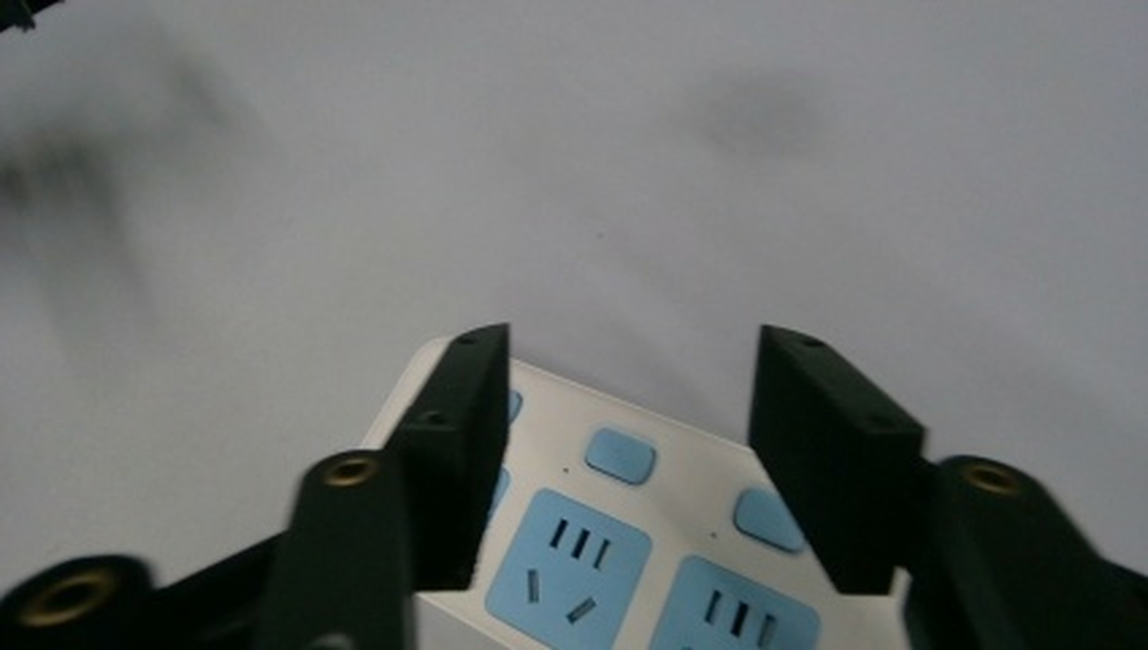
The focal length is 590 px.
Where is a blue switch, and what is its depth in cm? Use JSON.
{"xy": [618, 453], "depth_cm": 16.3}
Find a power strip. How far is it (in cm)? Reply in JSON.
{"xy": [648, 553], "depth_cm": 14.9}
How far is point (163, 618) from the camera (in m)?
0.059
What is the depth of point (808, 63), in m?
0.256
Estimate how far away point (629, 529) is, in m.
0.152
